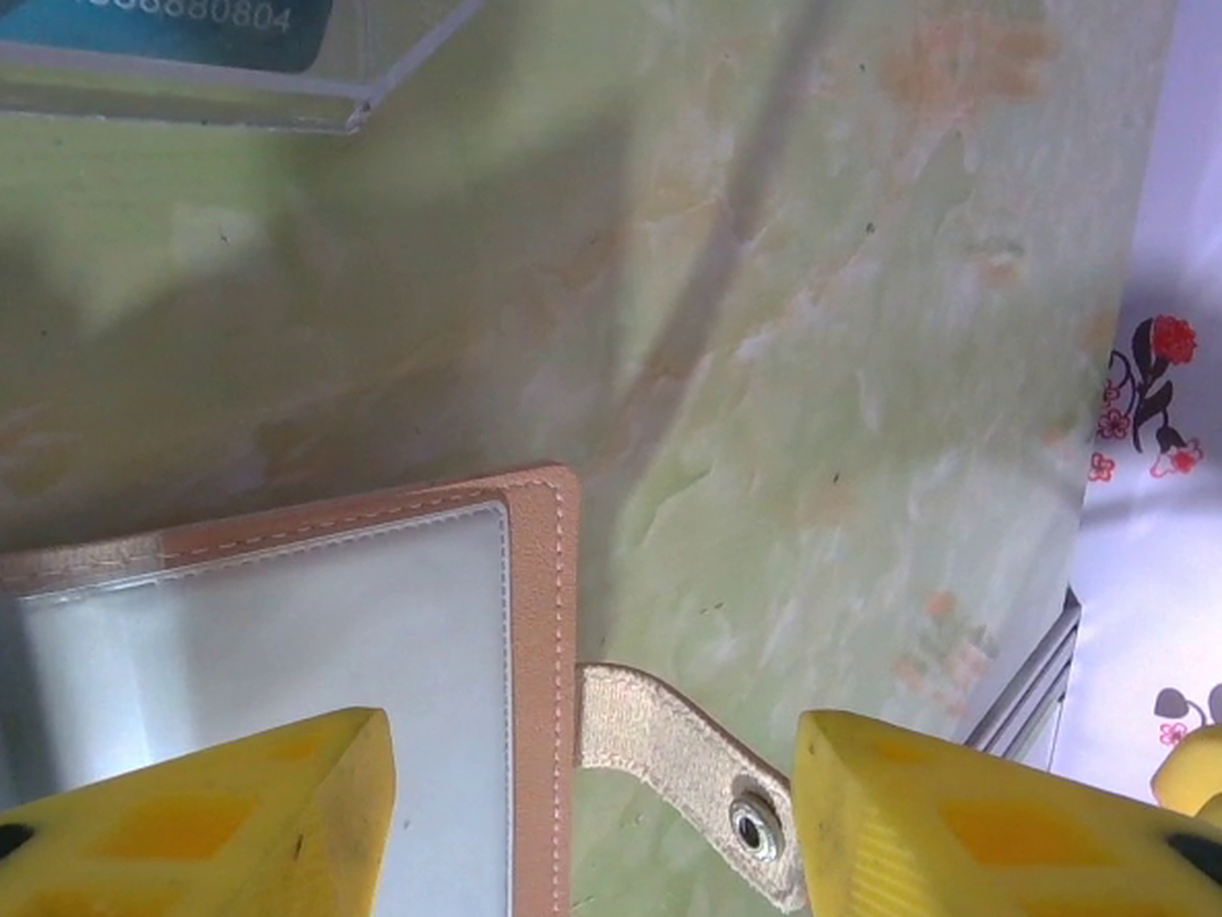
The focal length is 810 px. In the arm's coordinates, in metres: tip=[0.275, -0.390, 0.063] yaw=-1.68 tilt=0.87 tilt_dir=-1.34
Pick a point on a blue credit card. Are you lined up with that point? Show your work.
Blue credit card: pixel (199, 7)
Spot straight below the gripper: (426, 615)
Error right in the picture ≈ -0.024 m
Error up in the picture ≈ 0.075 m
Picture right, in the arm's axes = (cos(yaw), sin(yaw)) = (cos(-1.68), sin(-1.68)) = (-0.109, -0.994)
Picture up, in the arm's axes = (-sin(yaw), cos(yaw)) = (0.994, -0.109)
Move = error right × picture right + error up × picture up = -0.024 × (-0.109, -0.994) + 0.075 × (0.994, -0.109) = (0.077, 0.016) m
Goal = tip + move = (0.275, -0.390) + (0.077, 0.016) = (0.352, -0.374) m
Length of the move = √(0.077² + 0.016²) = 0.079 m
Lined up (within 0.02 m)? 0.079 ≥ 0.02, so no
